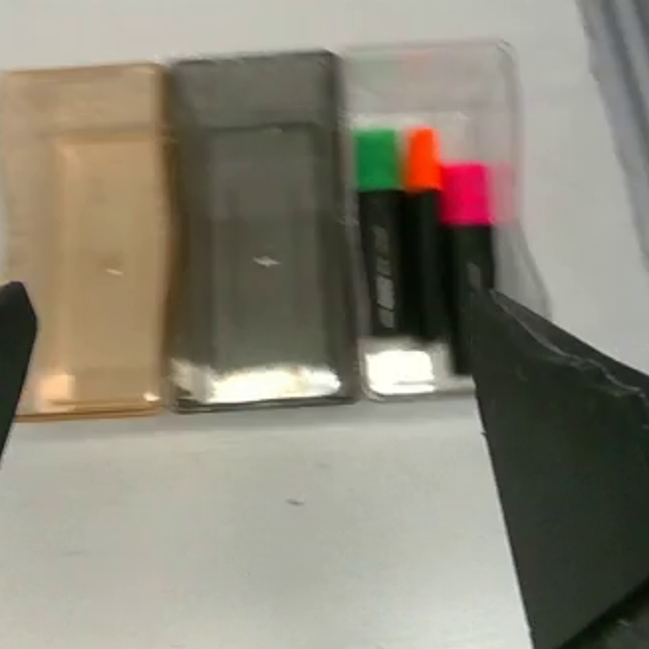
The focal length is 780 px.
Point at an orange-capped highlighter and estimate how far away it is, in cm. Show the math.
Position in the image: (425, 249)
Opposite edges: (419, 127), (428, 340)
Span in pixels = √((428 - 419)² + (340 - 127)²) = 213 px
Real span ≈ 10.5 cm
Depth = focal length · real span / span in pixels = 780 · 10.5 / 213 = 38.5 cm
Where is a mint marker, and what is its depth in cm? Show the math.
Position in the image: (376, 147)
Opposite edges: (375, 129), (387, 337)
Span in pixels = √((387 - 375)² + (337 - 129)²) = 208 px
Real span ≈ 10.6 cm
Depth = focal length · real span / span in pixels = 780 · 10.6 / 208 = 39.8 cm
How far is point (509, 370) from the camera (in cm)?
12.8
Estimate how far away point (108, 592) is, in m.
0.360
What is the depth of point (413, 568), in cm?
35.8
